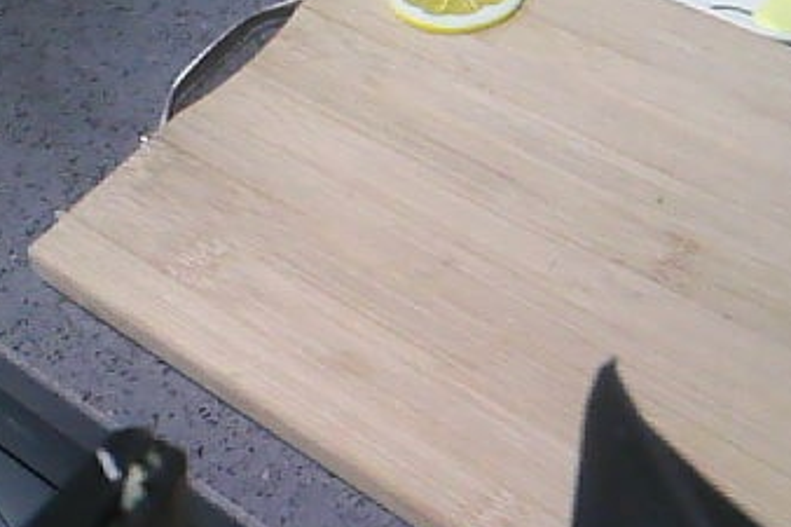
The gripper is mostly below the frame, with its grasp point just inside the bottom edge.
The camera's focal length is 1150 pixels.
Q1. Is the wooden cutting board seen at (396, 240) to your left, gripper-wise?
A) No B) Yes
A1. A

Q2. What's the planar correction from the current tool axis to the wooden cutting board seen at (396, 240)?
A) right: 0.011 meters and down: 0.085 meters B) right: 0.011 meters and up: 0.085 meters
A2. A

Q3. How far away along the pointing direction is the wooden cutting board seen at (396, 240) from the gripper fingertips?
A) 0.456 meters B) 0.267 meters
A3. B

